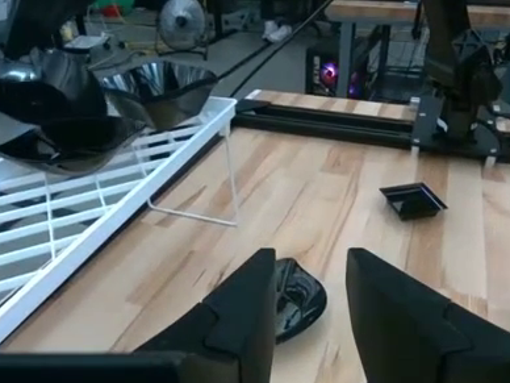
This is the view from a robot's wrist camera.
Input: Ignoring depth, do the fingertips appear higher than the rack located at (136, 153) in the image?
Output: no
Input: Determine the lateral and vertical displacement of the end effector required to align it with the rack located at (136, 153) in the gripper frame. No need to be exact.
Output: 13 centimetres to the left; 3 centimetres down
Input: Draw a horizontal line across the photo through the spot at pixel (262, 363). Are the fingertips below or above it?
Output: above
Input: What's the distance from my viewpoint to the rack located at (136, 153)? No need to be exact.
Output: about 37 centimetres
